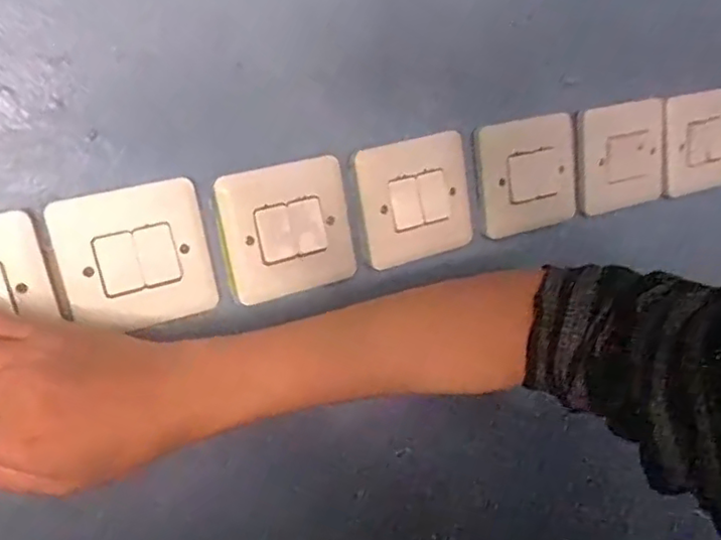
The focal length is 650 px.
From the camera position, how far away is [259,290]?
39.5 cm

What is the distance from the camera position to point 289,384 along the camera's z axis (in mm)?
343

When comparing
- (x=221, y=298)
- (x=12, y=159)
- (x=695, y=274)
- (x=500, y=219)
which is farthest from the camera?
(x=695, y=274)

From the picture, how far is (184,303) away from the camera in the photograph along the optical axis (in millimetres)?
374

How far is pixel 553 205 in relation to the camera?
1.570ft

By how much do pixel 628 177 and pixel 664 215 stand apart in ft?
0.70

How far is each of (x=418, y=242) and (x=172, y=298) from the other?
0.539 feet

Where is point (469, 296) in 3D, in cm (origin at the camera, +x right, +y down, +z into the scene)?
(6.8, 1.7, 40.2)

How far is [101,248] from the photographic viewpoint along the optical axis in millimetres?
351

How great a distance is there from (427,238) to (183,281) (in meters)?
0.16

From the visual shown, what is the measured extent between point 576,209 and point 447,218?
11.6 cm

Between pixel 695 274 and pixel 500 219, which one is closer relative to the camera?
pixel 500 219

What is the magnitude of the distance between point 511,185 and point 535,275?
0.257ft

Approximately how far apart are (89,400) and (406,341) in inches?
6.97

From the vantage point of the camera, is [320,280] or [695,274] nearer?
[320,280]

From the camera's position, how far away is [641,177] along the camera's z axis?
1.655 ft

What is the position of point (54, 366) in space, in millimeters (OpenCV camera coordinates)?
(-142, 45, 301)

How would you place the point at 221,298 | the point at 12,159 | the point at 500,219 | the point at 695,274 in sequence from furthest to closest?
1. the point at 695,274
2. the point at 500,219
3. the point at 221,298
4. the point at 12,159

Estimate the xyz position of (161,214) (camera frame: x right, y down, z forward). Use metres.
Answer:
(-0.111, -0.031, 0.362)

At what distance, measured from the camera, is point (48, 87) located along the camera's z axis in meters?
0.34

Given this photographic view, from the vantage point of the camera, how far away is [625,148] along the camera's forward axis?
1.612ft

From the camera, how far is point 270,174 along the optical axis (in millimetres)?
383
